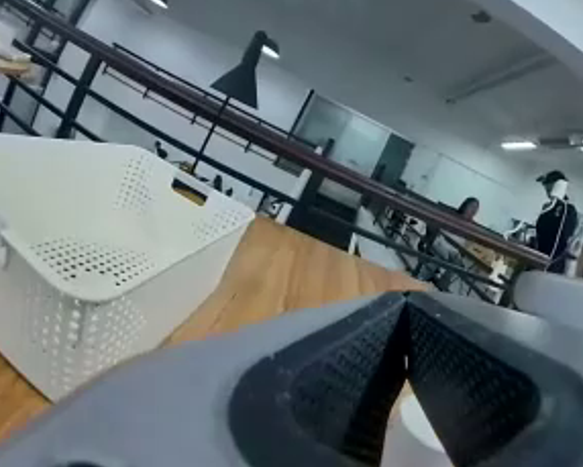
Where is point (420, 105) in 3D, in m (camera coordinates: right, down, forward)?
(2.509, -2.528, 5.355)

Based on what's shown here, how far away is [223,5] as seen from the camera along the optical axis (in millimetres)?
4841

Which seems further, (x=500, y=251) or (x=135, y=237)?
(x=500, y=251)

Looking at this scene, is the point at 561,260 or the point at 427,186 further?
the point at 427,186

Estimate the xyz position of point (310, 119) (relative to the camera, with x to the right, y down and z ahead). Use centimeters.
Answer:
(34.1, -247.5, 651.0)

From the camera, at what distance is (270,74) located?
617.3cm

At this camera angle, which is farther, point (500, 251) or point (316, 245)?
point (500, 251)

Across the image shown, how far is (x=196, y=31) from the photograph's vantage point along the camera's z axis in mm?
5304

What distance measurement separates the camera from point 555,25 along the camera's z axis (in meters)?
0.881

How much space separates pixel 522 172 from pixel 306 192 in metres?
6.393

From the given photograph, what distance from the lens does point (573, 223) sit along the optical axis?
1.844m

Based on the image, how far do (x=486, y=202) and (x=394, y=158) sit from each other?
2.261 m

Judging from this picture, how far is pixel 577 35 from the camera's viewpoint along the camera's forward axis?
86.8cm

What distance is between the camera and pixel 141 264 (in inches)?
19.83

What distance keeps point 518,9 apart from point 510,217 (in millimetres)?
6035

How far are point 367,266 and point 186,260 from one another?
753mm

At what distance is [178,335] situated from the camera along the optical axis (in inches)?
16.20
